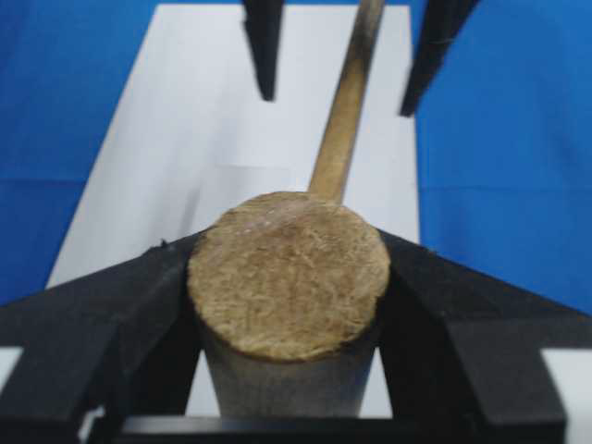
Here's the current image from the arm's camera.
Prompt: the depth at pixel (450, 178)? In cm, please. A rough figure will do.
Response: 42 centimeters

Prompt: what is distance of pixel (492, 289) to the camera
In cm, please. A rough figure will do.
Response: 11 centimeters

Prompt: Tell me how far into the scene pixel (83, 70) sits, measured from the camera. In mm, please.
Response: 518 millimeters

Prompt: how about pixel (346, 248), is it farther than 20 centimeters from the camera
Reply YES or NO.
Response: NO

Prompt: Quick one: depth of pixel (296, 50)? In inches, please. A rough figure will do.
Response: 20 inches

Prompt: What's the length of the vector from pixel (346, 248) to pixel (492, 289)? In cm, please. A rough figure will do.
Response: 3 centimeters

